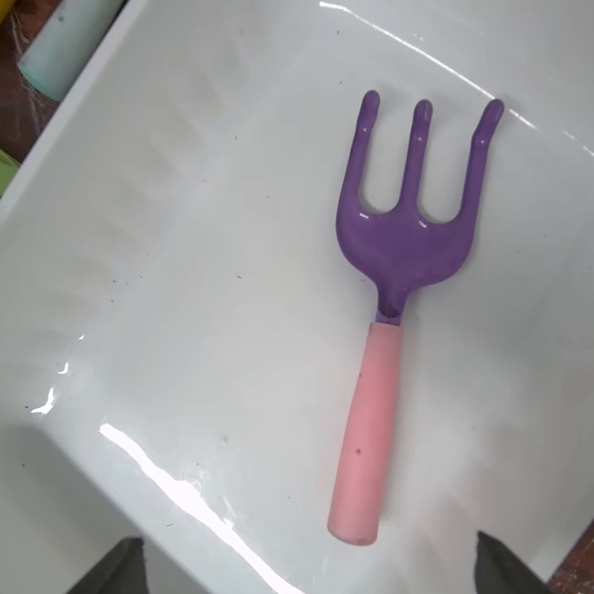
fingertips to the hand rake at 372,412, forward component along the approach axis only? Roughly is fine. 0.09 m ahead.
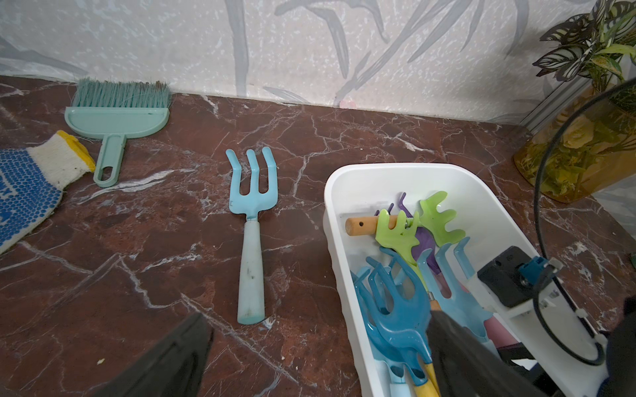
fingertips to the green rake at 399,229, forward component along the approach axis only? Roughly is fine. 0.19 m ahead.
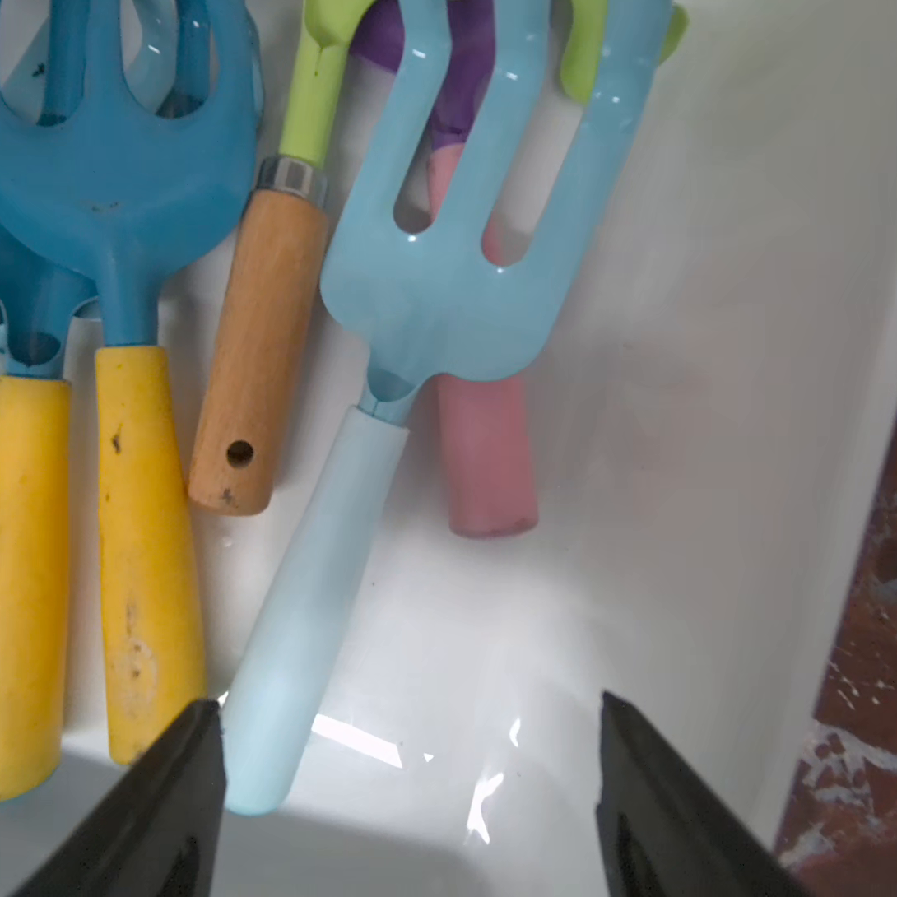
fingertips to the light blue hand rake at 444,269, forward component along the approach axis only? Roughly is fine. 0.09 m ahead.
